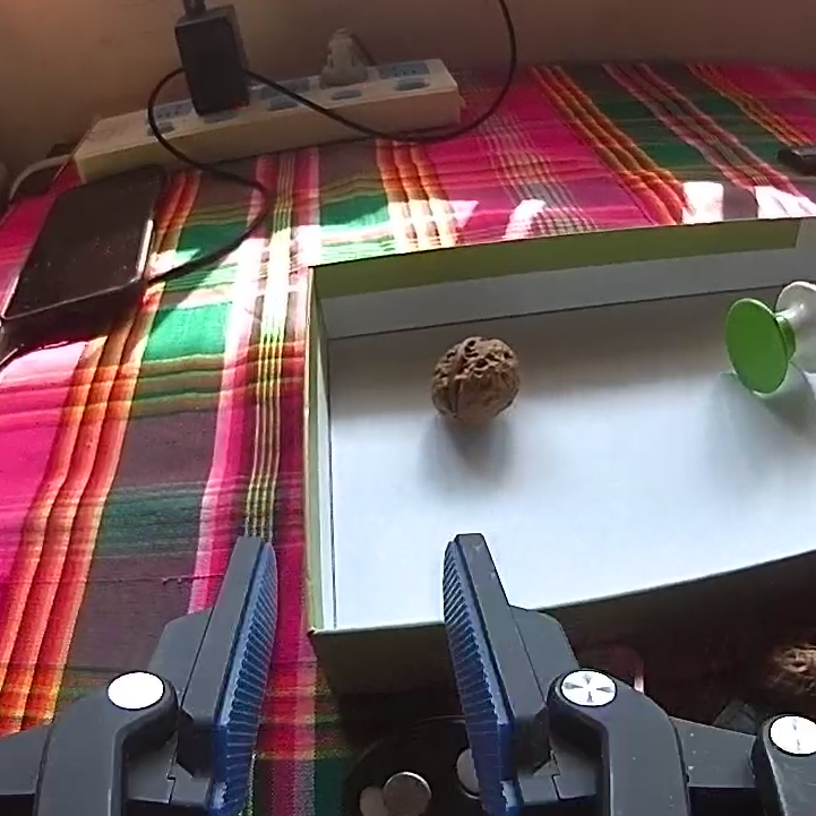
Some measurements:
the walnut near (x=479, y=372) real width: 3.0 centimetres
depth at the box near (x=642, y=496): 19.7 centimetres
